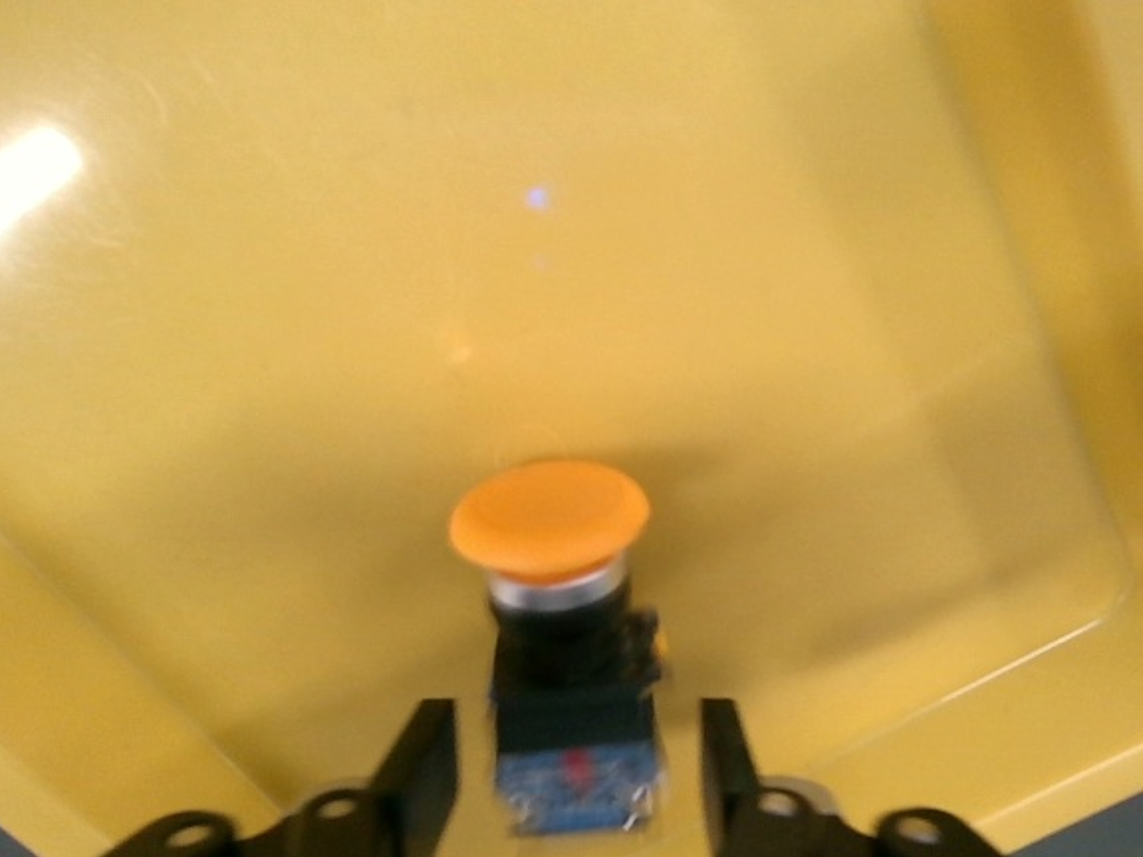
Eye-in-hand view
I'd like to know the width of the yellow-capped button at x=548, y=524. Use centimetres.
3.9
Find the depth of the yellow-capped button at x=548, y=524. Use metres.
0.146
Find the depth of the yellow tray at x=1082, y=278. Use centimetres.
15.6
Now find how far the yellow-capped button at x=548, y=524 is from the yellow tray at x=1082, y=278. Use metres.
0.120
